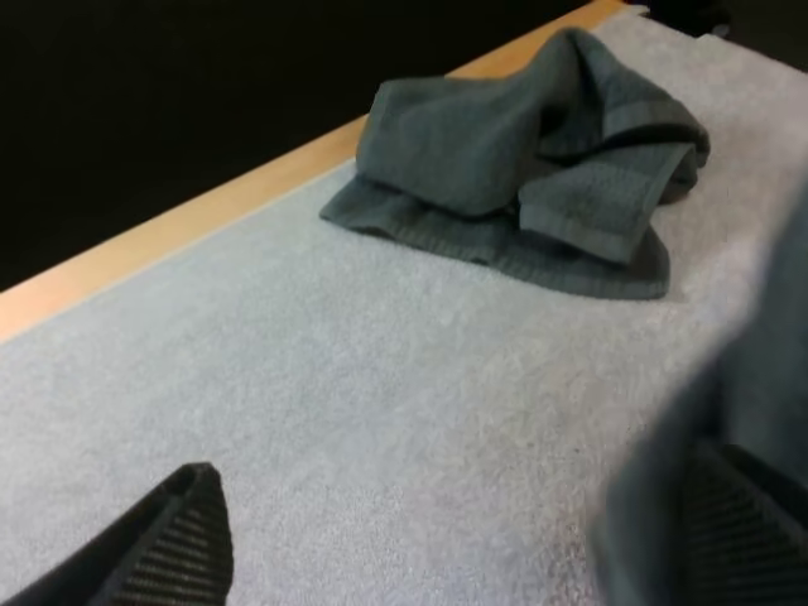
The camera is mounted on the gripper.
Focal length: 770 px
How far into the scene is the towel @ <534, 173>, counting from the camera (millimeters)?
It's roughly 553mm from the lens.

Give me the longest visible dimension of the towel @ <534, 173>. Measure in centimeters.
That's around 27cm.

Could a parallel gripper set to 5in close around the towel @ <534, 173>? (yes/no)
No.

